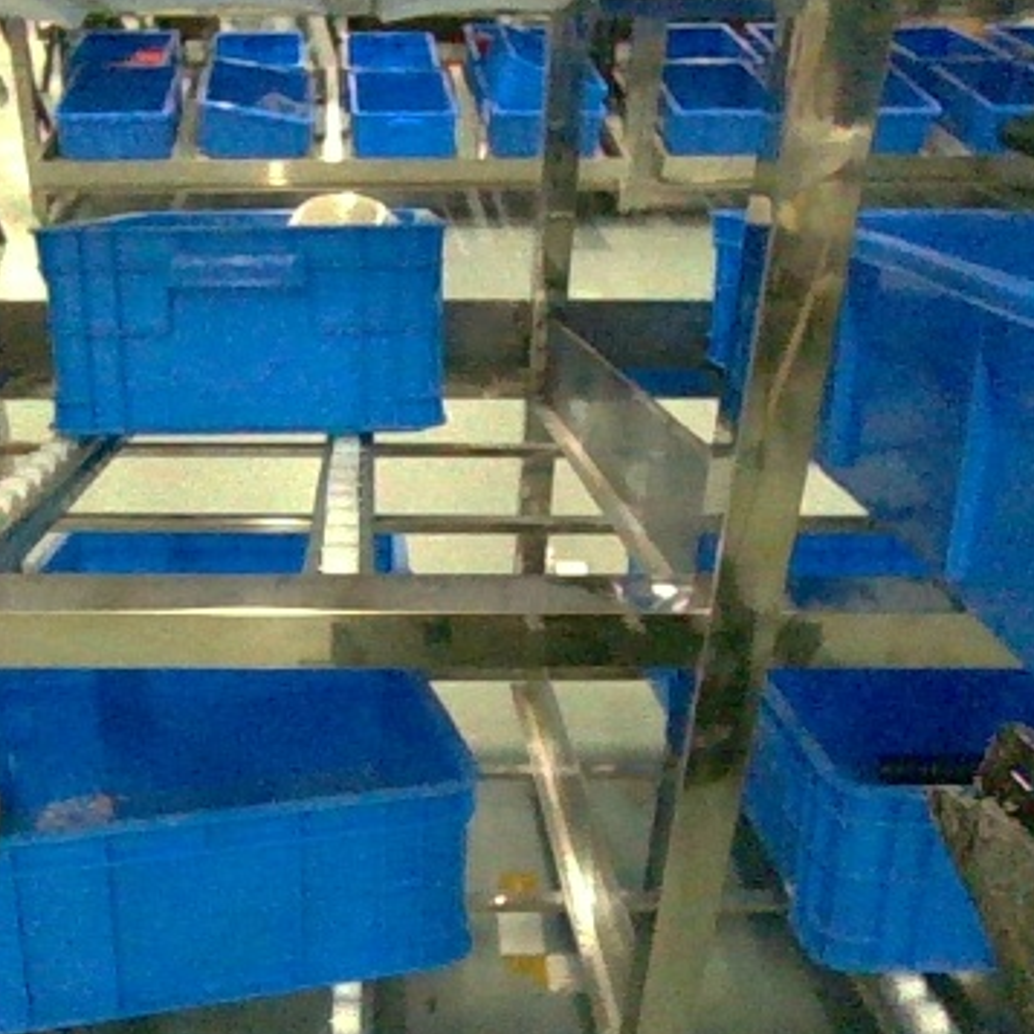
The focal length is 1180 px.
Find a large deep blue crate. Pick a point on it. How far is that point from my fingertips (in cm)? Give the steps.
Where the fingertips would meet: at (490, 789), depth ≈ 10.0 cm
Large deep blue crate: at (201, 320), depth ≈ 90.1 cm
Ahead = object depth - fingertip depth = 90.1 - 10.0 = 80.1 cm
Right of the fingertips ≈ -15.1 cm
Down from the fingertips ≈ -17.9 cm
Total distance = √(ahead² + right² + down²) = √(80.1² + (-15.1)² + (-17.9)²) = 83.5 cm
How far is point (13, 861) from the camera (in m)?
0.804
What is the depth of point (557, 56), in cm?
116.8
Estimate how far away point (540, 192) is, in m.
1.229
